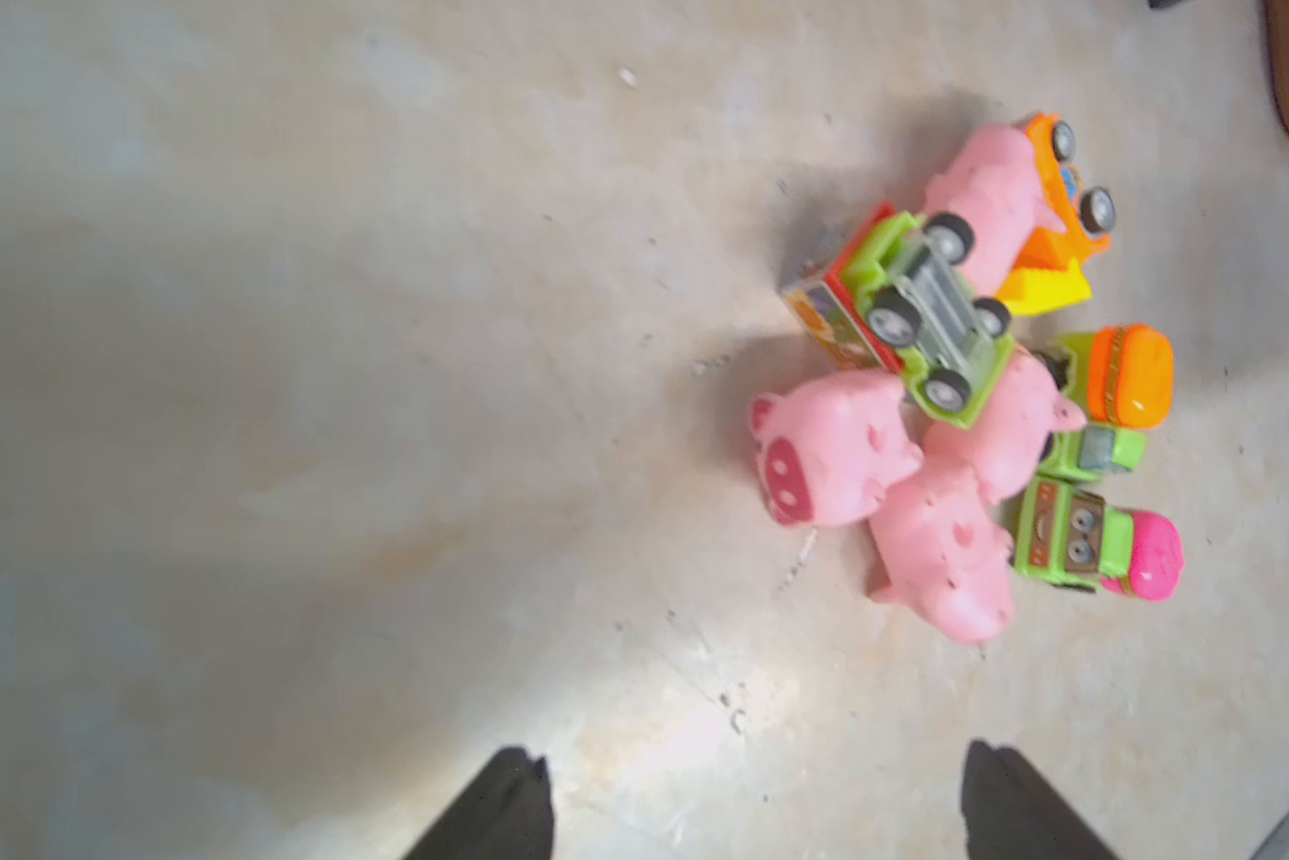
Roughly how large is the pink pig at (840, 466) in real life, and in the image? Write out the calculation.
Physical size: about 2.9 cm
Edges: (817, 379), (855, 520)
Apparent size = sqrt((855 - 817)^2 + (520 - 379)^2) = 146 px
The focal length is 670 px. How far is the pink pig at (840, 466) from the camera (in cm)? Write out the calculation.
Depth = focal length * physical size / apparent size = 670 * 2.9 / 146 = 13.3 cm
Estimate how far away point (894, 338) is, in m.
0.151
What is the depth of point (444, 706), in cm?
12.2
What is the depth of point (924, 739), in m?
0.189
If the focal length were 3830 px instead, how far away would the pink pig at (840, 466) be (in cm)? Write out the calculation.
Depth = focal length * physical size / apparent size = 3830 * 2.9 / 146 = 76.1 cm
